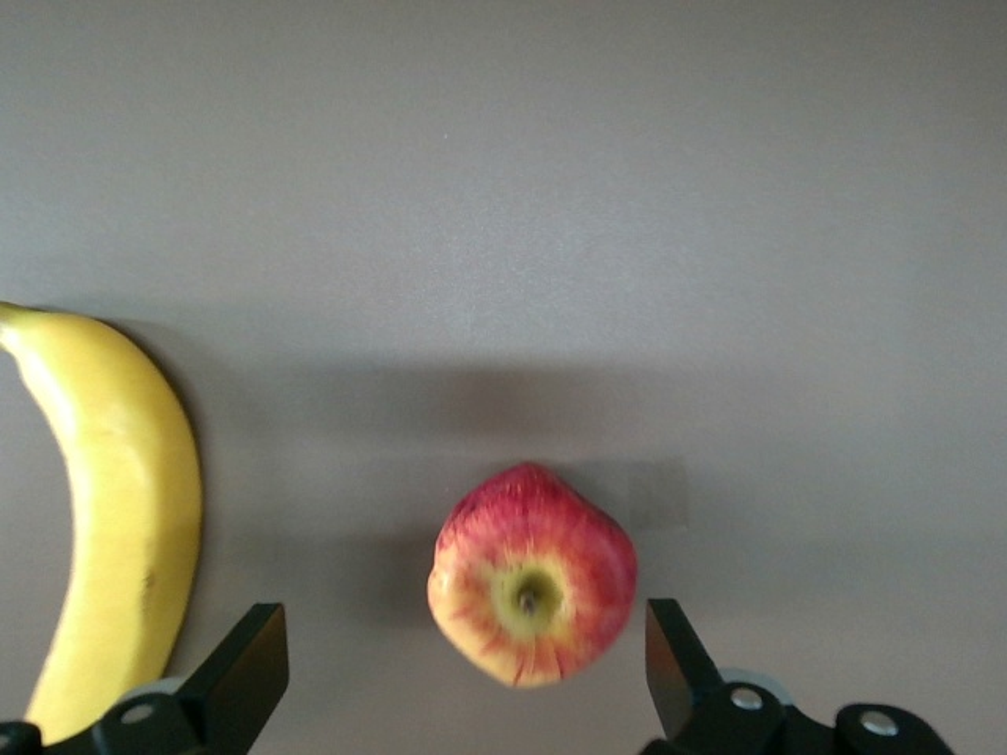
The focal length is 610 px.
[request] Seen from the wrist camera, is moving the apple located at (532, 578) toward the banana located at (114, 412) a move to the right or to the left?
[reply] left
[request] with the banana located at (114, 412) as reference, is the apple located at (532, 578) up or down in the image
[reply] down
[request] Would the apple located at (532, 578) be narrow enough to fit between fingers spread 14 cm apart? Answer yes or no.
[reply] yes
